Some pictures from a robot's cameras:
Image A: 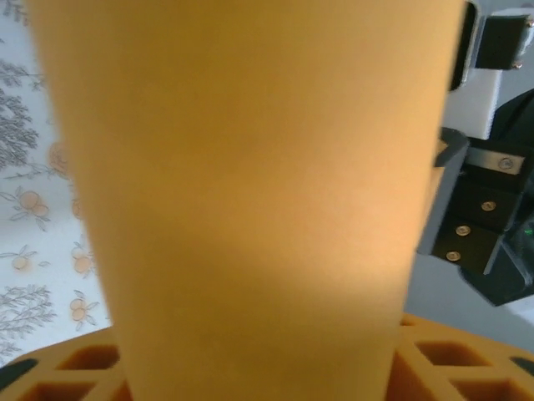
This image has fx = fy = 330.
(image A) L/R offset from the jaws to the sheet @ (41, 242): left 15.9cm
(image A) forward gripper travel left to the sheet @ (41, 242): 12.3cm
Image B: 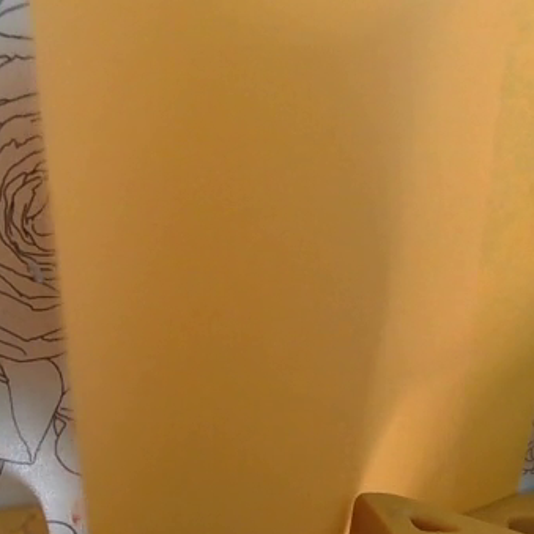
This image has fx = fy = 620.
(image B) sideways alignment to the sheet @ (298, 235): right 1.4cm
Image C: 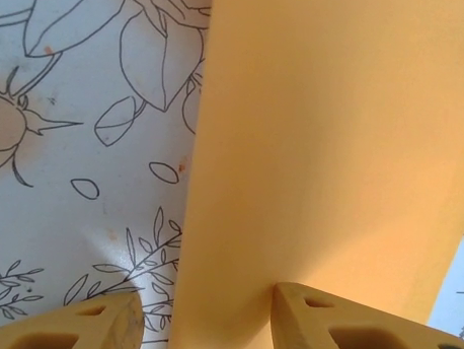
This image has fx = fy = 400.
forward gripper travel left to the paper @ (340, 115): 1.5cm
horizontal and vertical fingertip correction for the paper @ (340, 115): right 3.1cm / up 4.2cm
